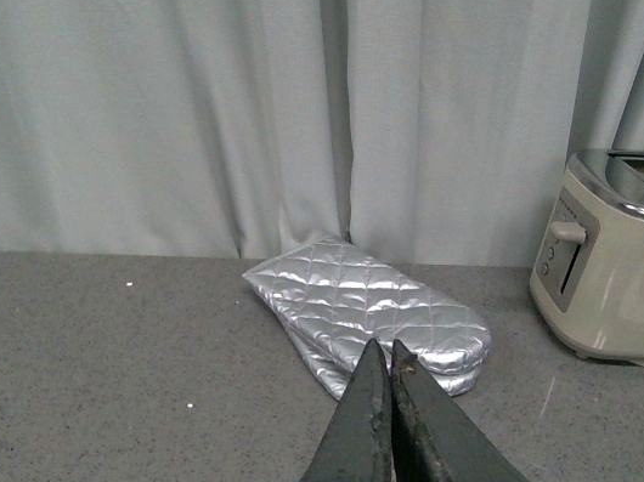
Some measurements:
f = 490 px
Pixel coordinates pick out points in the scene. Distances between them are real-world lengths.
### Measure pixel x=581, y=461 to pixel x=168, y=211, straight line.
Close to 54.3 cm.

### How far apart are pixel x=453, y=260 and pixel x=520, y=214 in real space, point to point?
That's roughly 10.9 cm.

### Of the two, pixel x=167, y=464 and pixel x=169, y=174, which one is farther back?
Pixel x=169, y=174 sits farther back.

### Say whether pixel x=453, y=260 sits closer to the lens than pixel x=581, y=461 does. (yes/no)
No

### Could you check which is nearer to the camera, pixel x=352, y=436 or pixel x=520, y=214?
The closer one is pixel x=352, y=436.

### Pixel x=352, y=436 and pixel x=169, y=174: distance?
About 59.3 cm, straight-line.

